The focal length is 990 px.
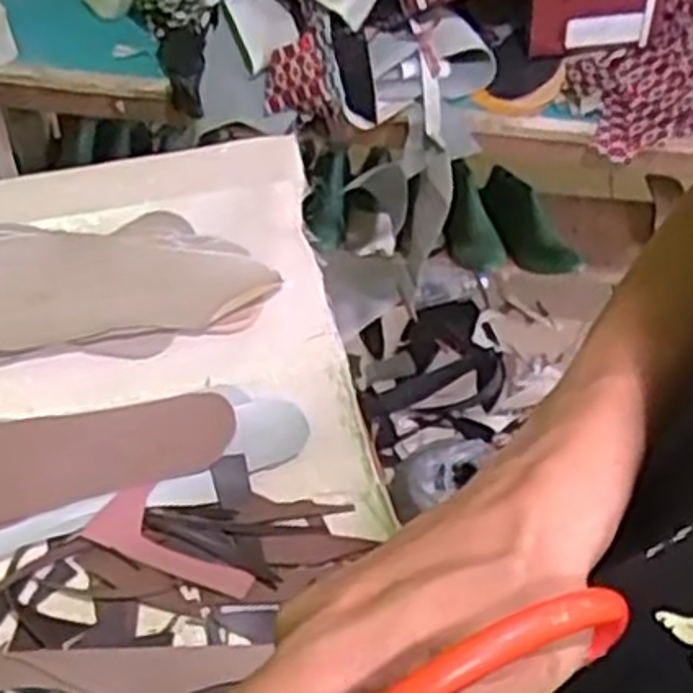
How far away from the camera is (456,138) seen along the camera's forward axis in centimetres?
111.2

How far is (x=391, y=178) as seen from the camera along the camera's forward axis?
116.7cm

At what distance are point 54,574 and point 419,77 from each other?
68.2 cm

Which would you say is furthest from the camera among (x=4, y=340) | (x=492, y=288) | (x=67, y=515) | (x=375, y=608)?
(x=492, y=288)

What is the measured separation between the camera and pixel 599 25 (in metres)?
1.110

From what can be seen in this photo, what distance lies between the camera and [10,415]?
2.390 ft

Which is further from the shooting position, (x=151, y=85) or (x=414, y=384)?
(x=414, y=384)

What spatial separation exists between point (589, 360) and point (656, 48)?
85.0 centimetres

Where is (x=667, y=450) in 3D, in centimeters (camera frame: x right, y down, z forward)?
(10.3, 3.3, 32.3)

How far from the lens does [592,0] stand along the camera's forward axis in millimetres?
1088

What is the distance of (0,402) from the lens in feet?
2.409

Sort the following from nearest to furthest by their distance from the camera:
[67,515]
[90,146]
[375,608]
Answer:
[375,608]
[67,515]
[90,146]

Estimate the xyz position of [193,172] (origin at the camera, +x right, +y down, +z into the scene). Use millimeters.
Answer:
(-133, -151, 866)

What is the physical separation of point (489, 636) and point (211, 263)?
0.581 meters

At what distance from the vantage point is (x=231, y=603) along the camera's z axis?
66.3 centimetres

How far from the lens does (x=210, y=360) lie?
77.2 cm

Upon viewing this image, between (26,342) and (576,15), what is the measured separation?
692mm

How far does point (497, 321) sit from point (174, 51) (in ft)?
2.497

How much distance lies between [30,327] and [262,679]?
0.532m

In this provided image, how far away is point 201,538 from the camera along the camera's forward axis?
681mm

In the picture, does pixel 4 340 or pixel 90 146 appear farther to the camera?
pixel 90 146

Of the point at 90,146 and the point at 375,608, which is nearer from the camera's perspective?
the point at 375,608

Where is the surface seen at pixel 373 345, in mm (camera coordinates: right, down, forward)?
(45, -1, 1685)
